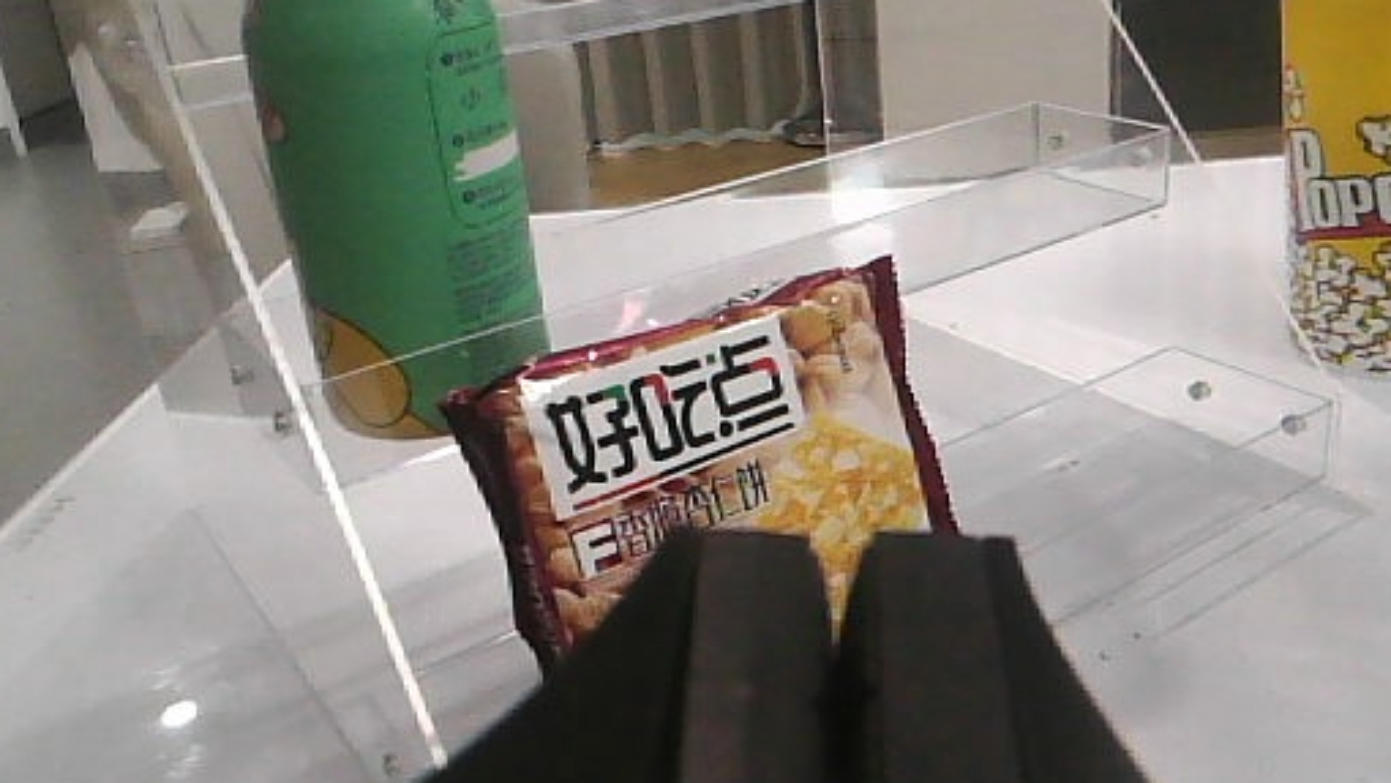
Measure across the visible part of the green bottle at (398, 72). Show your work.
Physical size: about 6.4 cm
Edge pixels: (254, 97), (504, 55)
Size in the image = sqrt((504 - 254)^2 + (97 - 55)^2) = 254 px
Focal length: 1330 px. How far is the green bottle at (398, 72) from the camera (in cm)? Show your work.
Depth = focal length * physical size / size in the image = 1330 * 6.4 / 254 = 33.5 cm
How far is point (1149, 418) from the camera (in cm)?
57.8
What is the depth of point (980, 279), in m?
0.760
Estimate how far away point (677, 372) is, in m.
0.365
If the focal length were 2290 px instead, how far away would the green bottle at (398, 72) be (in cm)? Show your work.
Depth = focal length * physical size / size in the image = 2290 * 6.4 / 254 = 57.7 cm
